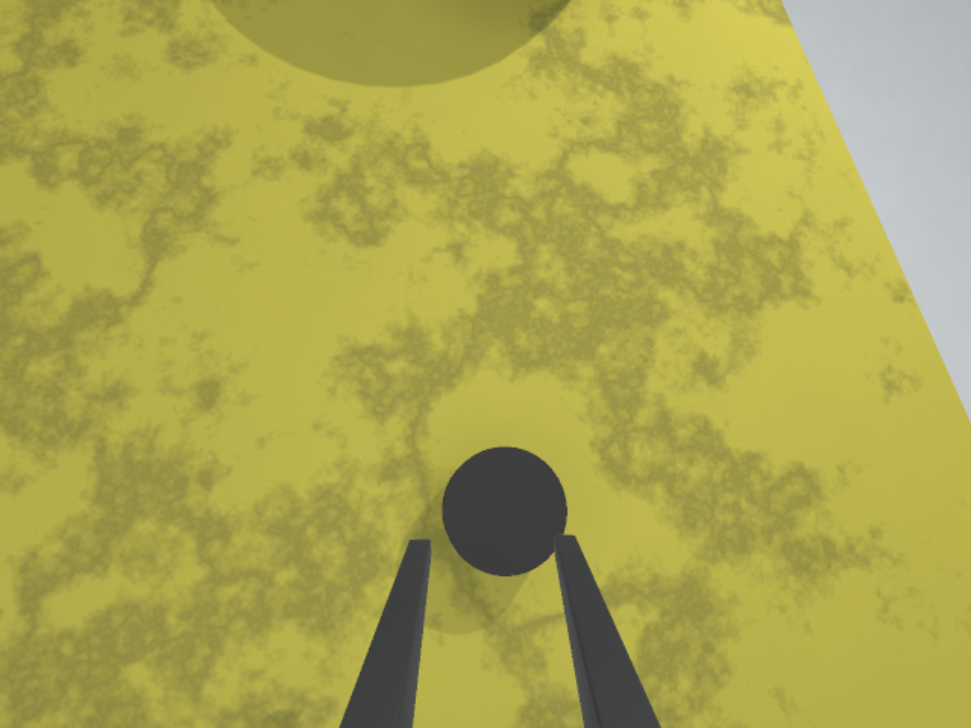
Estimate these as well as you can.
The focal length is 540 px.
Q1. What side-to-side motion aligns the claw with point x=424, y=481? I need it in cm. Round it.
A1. left: 3

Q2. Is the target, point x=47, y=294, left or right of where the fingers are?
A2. left

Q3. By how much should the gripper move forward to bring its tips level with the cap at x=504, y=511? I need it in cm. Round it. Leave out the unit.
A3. 3

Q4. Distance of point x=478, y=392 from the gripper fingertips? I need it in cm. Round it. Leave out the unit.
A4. 7

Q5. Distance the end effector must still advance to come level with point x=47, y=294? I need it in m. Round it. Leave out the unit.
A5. 0.07

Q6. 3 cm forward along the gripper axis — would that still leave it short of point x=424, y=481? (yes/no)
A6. yes

